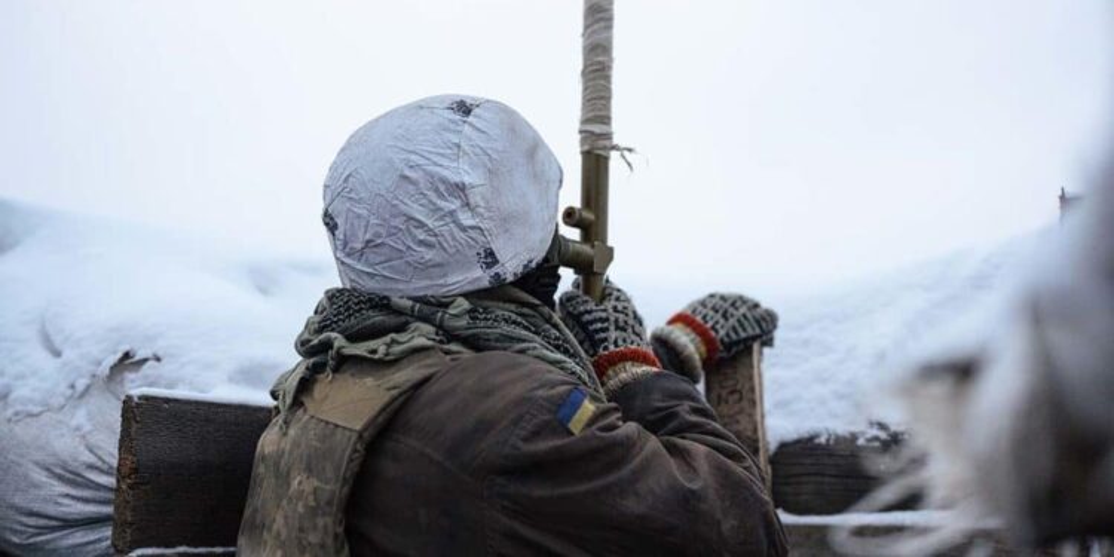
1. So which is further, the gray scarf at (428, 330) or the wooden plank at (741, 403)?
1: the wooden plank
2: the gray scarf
1
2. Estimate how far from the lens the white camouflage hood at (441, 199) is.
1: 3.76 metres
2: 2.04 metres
2
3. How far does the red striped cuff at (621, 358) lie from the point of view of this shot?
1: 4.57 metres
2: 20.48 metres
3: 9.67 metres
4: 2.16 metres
4
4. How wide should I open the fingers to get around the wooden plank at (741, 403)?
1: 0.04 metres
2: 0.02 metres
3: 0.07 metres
3
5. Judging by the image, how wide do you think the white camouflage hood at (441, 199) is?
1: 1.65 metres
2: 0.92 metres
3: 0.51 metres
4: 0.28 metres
4
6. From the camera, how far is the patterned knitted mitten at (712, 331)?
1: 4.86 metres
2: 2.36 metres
2
